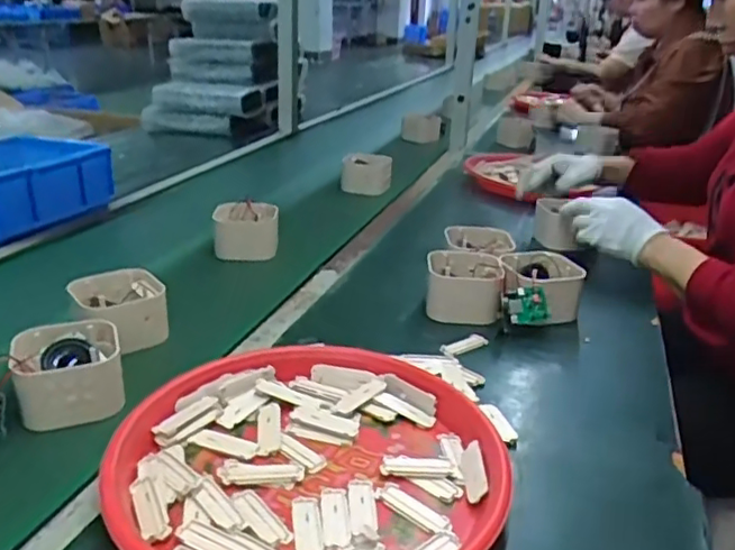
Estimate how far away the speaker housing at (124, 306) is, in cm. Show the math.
Edge pixels: (72, 311), (167, 311)
Actual span ~ 10.2 cm
Apparent span = 167 - 72 = 95 px
Focal length ~ 670 px
Depth = focal length * actual span / apparent span = 670 * 10.2 / 95 = 71.9 cm
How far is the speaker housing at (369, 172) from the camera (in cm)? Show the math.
Edge pixels: (340, 174), (392, 174)
Actual span ~ 9.9 cm
Apparent span = 392 - 340 = 52 px
Depth = focal length * actual span / apparent span = 670 * 9.9 / 52 = 127.6 cm
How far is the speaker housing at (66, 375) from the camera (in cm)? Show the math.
Edge pixels: (8, 367), (122, 367)
Actual span ~ 10.4 cm
Apparent span = 122 - 8 = 114 px
Depth = focal length * actual span / apparent span = 670 * 10.4 / 114 = 61.1 cm
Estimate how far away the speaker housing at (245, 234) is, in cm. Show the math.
Edge pixels: (213, 231), (278, 231)
Actual span ~ 9.4 cm
Apparent span = 278 - 213 = 65 px
Depth = focal length * actual span / apparent span = 670 * 9.4 / 65 = 96.9 cm
